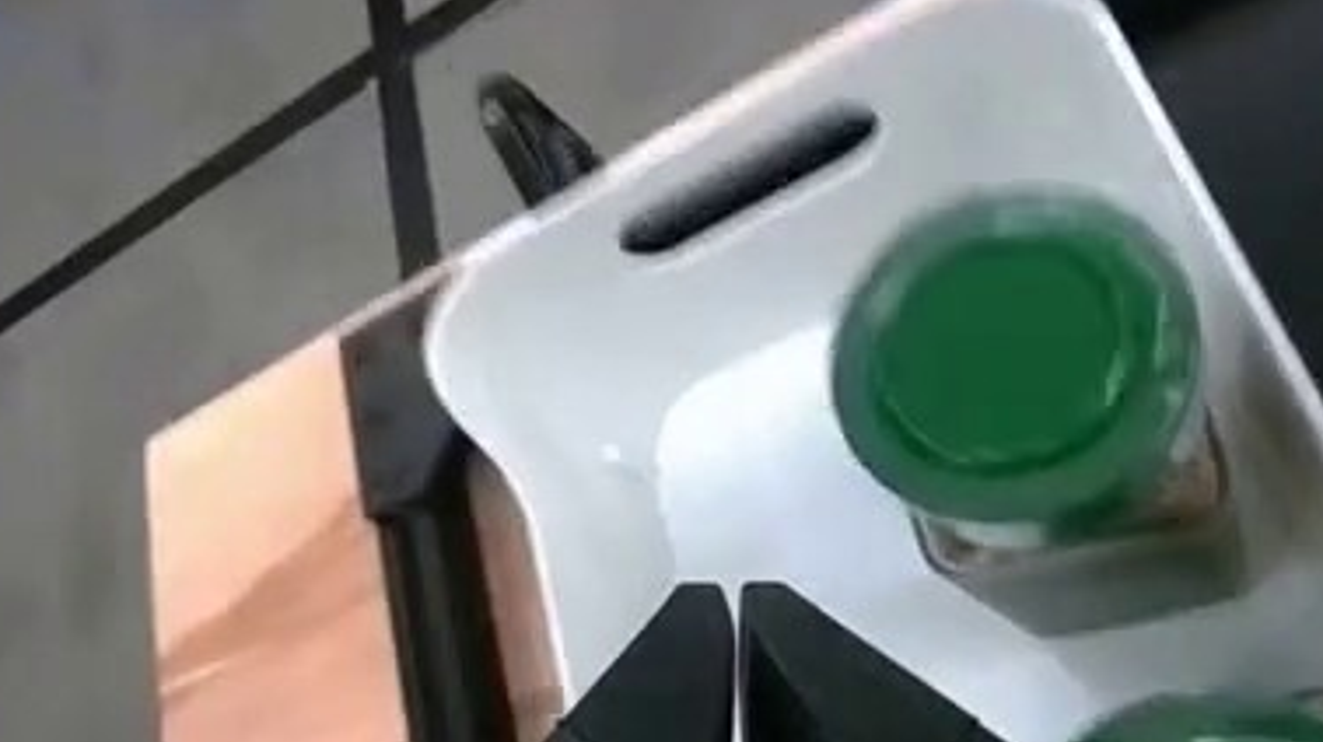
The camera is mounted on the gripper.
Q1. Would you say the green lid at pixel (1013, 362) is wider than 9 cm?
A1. no

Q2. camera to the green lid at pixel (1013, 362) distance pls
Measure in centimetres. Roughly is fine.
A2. 14 cm

